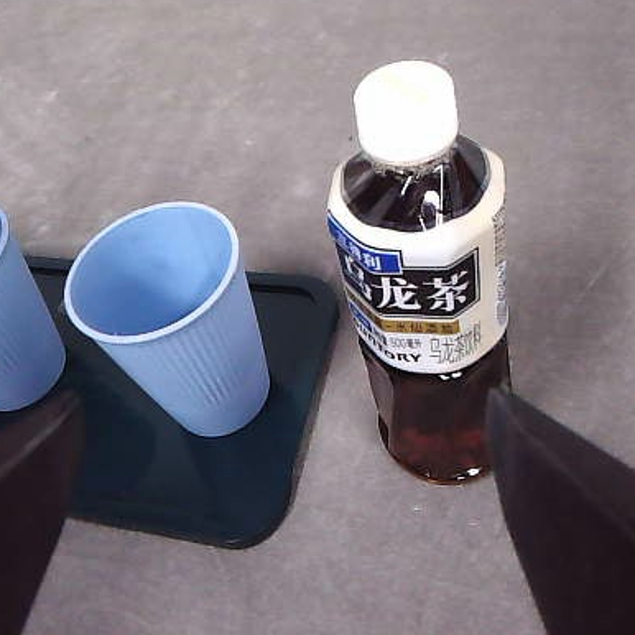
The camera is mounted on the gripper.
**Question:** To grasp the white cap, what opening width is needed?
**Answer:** 2.9 centimetres

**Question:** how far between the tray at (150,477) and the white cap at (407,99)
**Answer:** 25.1 centimetres

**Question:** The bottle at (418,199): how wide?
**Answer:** 5.6 centimetres

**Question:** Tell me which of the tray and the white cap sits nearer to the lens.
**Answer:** the white cap

